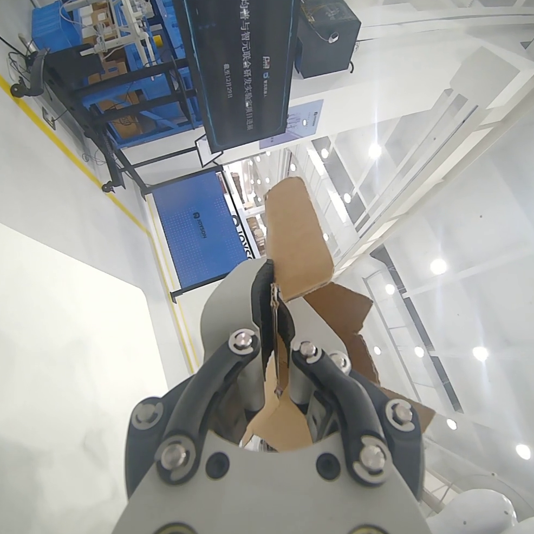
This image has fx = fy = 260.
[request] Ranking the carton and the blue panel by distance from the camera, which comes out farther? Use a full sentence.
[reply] Between the blue panel and the carton, the one that lies farther from the camera is the blue panel.
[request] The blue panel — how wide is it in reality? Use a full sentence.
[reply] Side to side, the width of the blue panel is about 86 cm.
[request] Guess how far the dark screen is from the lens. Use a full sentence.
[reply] The z-distance from the camera to the dark screen is 177 cm.
